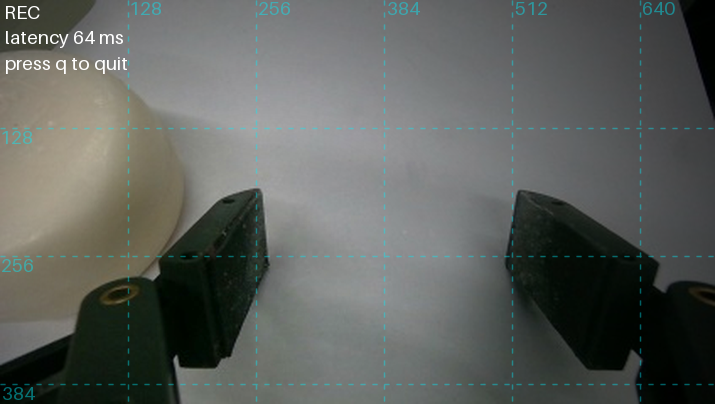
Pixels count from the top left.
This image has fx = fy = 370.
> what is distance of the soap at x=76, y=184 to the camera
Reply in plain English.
About 7.5 cm.
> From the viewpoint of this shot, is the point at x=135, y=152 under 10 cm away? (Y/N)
Y
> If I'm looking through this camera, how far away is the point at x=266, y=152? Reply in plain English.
12.3 cm.
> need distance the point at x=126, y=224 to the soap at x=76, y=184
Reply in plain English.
1.3 cm
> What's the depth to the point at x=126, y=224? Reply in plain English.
That's 8.2 cm.
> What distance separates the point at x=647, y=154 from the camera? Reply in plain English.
Close to 12.5 cm.
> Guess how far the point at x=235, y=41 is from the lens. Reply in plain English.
The depth is 14.8 cm.
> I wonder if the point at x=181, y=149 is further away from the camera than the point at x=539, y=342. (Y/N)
Y
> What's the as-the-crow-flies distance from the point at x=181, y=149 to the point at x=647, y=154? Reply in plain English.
~16.0 cm
